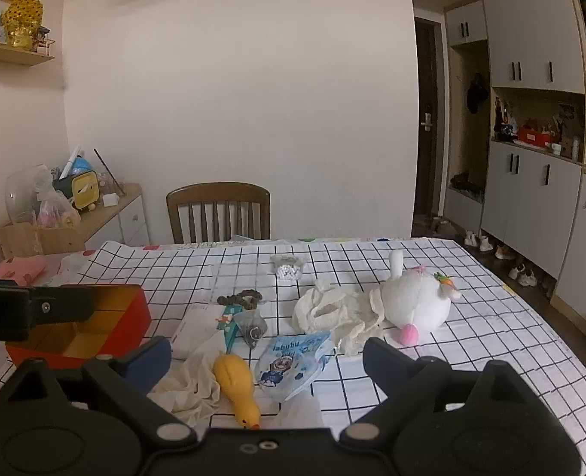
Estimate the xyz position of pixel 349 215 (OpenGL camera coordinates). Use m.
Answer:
(0.263, 0.107, -1.485)

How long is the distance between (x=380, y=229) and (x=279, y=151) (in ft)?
2.021

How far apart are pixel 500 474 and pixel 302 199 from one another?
140.8cm

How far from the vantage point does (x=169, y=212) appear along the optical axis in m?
1.286

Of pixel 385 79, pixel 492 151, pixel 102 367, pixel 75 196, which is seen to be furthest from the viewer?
pixel 492 151

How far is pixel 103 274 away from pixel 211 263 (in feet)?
0.806

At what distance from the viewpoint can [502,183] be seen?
7.050 feet

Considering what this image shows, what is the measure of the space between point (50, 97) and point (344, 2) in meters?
1.320

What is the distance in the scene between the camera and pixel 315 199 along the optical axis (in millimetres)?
1435

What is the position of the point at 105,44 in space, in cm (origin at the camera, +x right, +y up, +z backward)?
(-79.1, 87.8, -103.0)

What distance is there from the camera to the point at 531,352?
359 millimetres

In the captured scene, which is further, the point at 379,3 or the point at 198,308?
the point at 379,3

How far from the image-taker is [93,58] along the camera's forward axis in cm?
104.4

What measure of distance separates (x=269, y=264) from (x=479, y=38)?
279.8 centimetres

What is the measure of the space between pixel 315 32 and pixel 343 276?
1.107m

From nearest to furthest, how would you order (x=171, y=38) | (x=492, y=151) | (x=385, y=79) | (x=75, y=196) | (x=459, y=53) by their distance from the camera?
(x=75, y=196)
(x=171, y=38)
(x=385, y=79)
(x=492, y=151)
(x=459, y=53)

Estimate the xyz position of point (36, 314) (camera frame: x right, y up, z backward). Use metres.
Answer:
(-0.121, -0.033, -0.112)

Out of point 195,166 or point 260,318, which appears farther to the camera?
point 195,166

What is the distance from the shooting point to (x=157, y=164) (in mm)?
1277

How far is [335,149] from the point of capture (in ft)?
4.474

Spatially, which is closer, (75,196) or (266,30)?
(75,196)

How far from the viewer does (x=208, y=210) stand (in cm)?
134.6

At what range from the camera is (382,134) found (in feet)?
4.467
